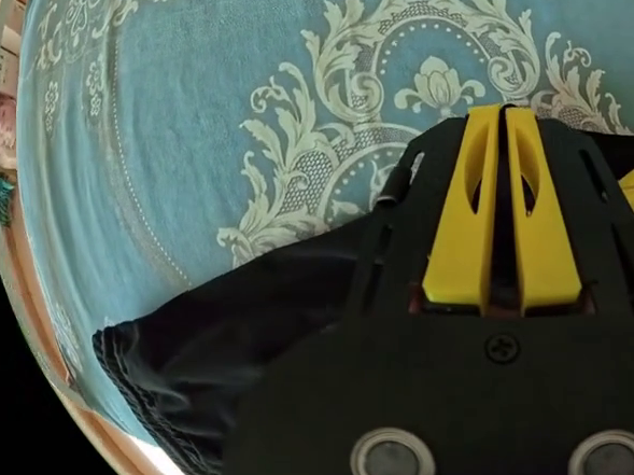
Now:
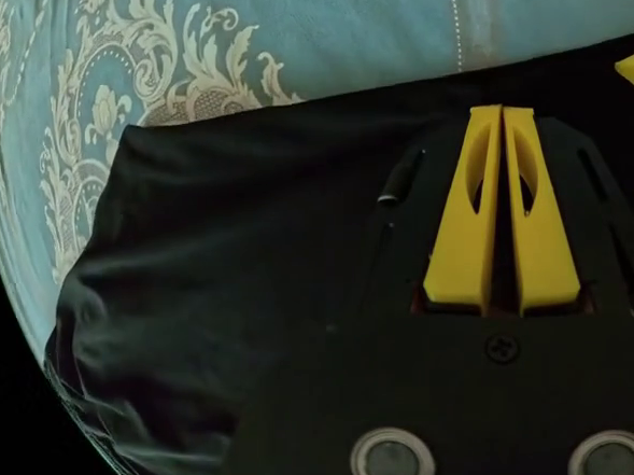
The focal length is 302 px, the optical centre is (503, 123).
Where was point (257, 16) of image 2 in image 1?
[603, 64]
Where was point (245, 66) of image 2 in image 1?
[599, 99]
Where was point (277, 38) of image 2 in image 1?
[616, 85]
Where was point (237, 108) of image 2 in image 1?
[593, 127]
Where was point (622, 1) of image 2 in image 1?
out of view
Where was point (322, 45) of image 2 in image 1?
out of view
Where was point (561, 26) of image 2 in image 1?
out of view
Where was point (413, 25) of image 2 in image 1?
out of view
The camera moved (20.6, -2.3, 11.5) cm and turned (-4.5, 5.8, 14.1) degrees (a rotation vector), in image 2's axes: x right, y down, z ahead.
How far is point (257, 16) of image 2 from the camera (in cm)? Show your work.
Match in image 1: (603, 64)
Lens distortion: too large to triangulate
Depth by eye ≈ 15.0 cm
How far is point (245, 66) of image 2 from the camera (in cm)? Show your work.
Match in image 1: (599, 99)
Lens distortion: too large to triangulate
Depth by eye ≈ 14.5 cm
